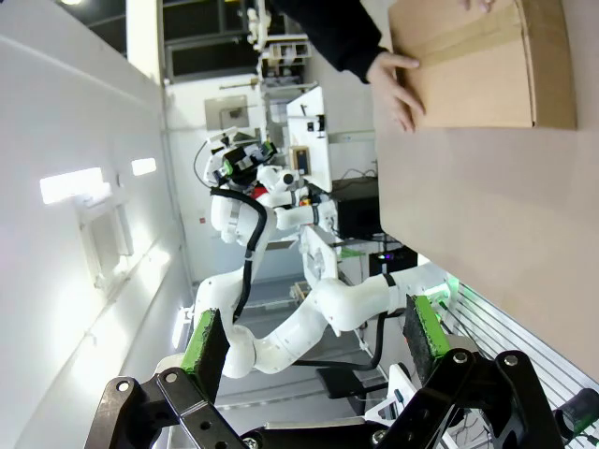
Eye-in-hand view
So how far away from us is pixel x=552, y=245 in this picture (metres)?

0.413 m.

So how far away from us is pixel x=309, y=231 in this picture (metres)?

2.504 m.

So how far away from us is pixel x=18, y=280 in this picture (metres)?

1.400 m.

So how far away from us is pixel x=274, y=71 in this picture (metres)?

4.830 m.

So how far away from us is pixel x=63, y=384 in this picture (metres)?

1.586 m.

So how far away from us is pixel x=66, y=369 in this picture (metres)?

1.676 m.

